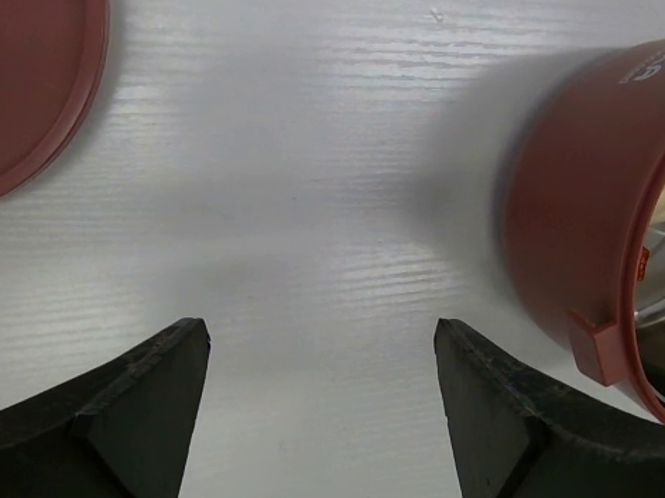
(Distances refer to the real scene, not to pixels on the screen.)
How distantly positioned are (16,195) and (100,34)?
0.07m

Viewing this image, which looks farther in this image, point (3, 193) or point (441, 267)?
point (441, 267)

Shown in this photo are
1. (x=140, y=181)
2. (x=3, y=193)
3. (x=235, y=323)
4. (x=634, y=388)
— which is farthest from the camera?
(x=235, y=323)

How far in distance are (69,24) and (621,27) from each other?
220mm

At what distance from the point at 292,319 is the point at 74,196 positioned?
0.329 feet

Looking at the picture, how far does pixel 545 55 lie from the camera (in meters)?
0.23

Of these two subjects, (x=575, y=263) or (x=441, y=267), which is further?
(x=441, y=267)

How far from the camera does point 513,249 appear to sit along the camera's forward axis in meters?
0.23

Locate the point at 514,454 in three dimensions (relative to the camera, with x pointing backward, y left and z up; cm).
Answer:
(-8.3, -2.8, -3.2)

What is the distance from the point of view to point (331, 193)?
0.23 metres

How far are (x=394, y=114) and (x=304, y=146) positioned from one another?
0.04 m

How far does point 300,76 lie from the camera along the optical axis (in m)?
0.22

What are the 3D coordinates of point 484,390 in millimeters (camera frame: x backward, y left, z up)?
(-100, -28, -26)

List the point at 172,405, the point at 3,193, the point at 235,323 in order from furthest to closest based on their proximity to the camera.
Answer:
the point at 235,323 > the point at 3,193 > the point at 172,405

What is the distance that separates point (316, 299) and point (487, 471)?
14.9cm

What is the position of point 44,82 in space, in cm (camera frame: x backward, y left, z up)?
(-19.1, 9.9, 5.7)

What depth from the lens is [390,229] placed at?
240 millimetres

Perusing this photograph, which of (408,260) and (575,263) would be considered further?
(408,260)

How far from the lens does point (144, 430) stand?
10.2cm

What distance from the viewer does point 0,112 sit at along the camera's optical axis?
191 mm

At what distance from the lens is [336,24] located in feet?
0.71

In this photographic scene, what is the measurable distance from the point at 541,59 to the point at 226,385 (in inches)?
7.72

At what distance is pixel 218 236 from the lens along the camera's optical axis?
0.23m
